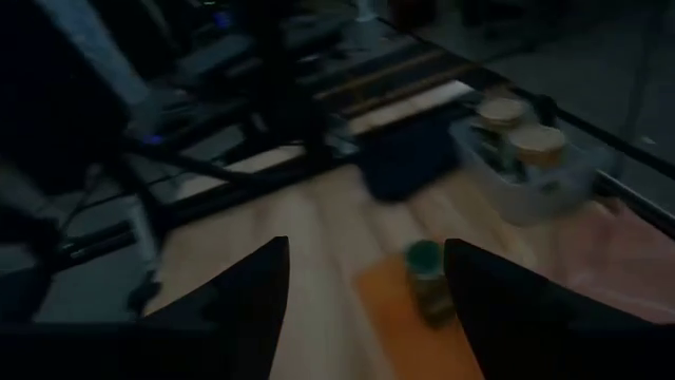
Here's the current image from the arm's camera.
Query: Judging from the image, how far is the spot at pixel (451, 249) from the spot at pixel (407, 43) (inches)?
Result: approximately 146.8 inches
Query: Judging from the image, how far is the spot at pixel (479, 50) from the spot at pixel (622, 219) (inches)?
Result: approximately 114.0 inches
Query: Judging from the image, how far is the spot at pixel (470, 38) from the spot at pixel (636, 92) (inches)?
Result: approximately 60.5 inches
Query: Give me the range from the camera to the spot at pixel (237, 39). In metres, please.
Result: approximately 1.134 metres
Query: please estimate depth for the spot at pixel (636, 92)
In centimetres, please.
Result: approximately 195.5 centimetres
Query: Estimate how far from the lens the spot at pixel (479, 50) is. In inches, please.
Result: approximately 114.0 inches
